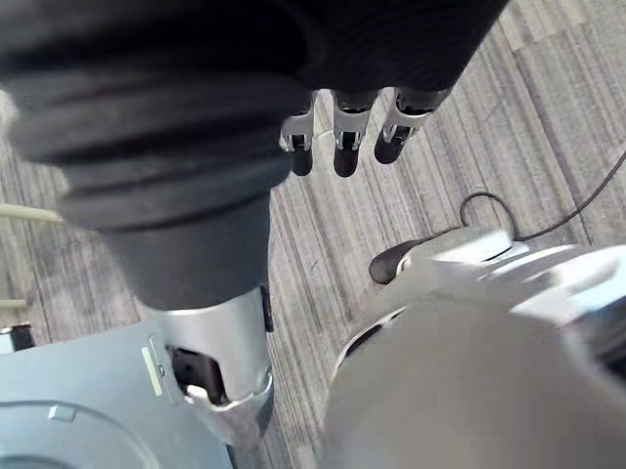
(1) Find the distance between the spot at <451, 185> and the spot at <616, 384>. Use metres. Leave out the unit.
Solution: 0.519
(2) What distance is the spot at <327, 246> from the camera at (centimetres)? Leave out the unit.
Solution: 60.2
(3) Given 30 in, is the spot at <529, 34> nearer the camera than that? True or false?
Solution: true
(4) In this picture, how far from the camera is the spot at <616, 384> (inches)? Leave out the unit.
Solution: 3.1
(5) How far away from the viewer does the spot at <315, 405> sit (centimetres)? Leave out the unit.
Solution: 59.2
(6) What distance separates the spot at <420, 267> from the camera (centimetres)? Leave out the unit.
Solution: 20.5
